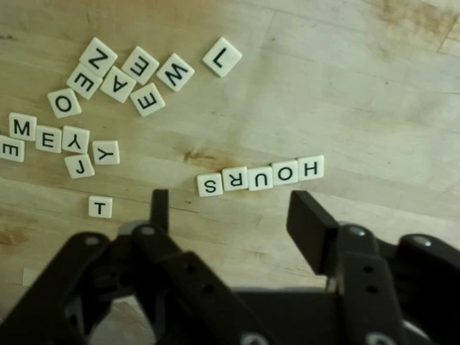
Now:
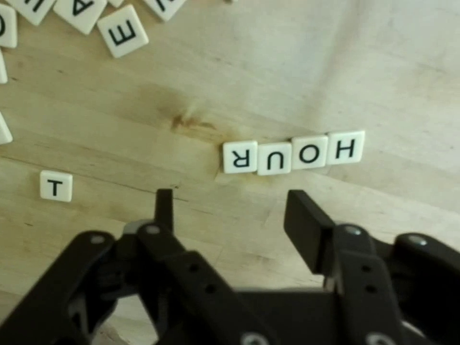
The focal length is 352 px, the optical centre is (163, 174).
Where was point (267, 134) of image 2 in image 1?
[254, 161]
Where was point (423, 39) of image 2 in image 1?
[356, 92]
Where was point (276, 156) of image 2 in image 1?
[261, 176]
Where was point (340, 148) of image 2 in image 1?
[307, 168]
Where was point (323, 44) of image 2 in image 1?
[287, 99]
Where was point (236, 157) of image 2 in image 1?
[232, 179]
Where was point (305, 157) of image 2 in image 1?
[282, 176]
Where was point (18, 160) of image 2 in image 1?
[72, 189]
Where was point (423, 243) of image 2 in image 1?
on the gripper
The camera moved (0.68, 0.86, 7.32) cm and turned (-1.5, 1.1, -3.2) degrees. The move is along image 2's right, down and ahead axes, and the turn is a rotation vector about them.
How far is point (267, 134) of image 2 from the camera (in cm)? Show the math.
Match in image 1: (254, 161)
Lens distortion: small
With the camera's turn undone = (254, 161) rotated by (1.5, -1.1, 3.2) degrees = (248, 157)
Shift in y = 157 - 134 = 23 px
Pixels from centre = 157 - 174 = -17 px
Depth = (focal length * move down - pixels from centre * move ahead) / shift = (352 * 0.86 - (-17) * 7.32) / 23 = (302.72 - (-124.44)) / 23 = 427.16 / 23 = 18.6 cm
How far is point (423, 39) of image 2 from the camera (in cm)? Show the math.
Match in image 1: (356, 92)
Lens distortion: small
With the camera's turn undone = (356, 92) rotated by (1.5, -1.1, 3.2) degrees = (353, 94)
Shift in x = 353 - 423 = -70 px
Pixels from centre = 353 - 163 = 190 px
Depth = (focal length * move right - pixels from centre * move ahead) / shift = (352 * 0.68 - 190 * 7.32) / (-70) = (239.36 - 1390.8) / (-70) = -1151.44 / (-70) = 16.4 cm
